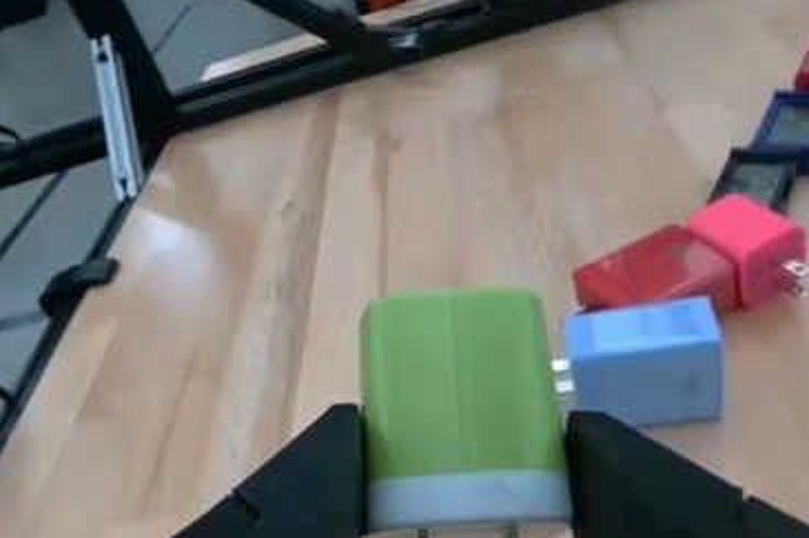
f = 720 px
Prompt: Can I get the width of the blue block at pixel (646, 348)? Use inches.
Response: around 2.1 inches

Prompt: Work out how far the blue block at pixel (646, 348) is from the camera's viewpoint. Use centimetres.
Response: around 26.1 centimetres

